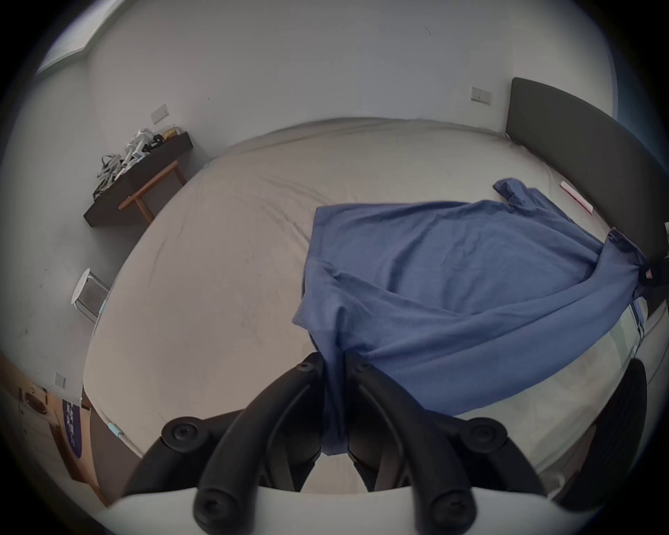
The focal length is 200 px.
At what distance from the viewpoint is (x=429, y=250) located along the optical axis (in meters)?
0.267

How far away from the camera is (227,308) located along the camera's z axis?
27.6 centimetres

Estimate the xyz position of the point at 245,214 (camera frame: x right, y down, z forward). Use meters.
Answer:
(-0.214, -0.129, 0.433)

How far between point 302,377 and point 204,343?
25.2 centimetres

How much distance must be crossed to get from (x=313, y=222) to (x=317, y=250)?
3.50 inches

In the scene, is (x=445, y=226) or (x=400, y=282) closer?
(x=400, y=282)

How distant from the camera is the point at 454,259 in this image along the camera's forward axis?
25.1 centimetres

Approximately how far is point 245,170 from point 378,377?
78.2 centimetres

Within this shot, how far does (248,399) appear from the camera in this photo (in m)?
0.192

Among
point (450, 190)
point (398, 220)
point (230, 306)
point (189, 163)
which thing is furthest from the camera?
point (189, 163)

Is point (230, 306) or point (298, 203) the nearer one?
point (230, 306)

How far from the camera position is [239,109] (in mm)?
883

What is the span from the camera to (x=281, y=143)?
2.646 feet

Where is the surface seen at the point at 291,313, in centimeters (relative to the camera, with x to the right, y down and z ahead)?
(-5.9, 6.2, 26.1)

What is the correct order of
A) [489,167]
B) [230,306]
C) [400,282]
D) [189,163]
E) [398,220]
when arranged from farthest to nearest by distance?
[189,163] > [489,167] > [398,220] > [230,306] > [400,282]

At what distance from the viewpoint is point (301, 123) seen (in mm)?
1004

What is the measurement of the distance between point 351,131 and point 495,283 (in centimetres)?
90.2

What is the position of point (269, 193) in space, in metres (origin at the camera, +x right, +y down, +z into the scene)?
(-0.172, -0.198, 0.480)

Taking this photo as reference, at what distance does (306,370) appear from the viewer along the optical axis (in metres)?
0.085

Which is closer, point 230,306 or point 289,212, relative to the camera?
point 230,306

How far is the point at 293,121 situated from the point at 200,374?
4.313ft

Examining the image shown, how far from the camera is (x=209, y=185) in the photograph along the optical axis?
0.629 meters

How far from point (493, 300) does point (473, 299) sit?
0.096 ft
